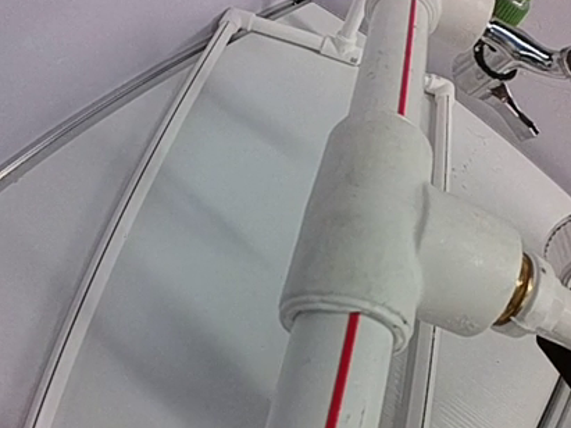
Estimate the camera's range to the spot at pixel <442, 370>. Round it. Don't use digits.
fifty-two centimetres

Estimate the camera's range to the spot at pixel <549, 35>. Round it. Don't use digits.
sixty-four centimetres

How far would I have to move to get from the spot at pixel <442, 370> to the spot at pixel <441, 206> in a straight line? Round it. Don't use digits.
forty-seven centimetres

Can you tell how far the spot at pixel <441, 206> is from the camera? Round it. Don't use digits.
twelve centimetres

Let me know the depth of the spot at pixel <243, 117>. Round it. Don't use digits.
sixty-seven centimetres

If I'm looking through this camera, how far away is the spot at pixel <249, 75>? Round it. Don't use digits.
seventy-two centimetres

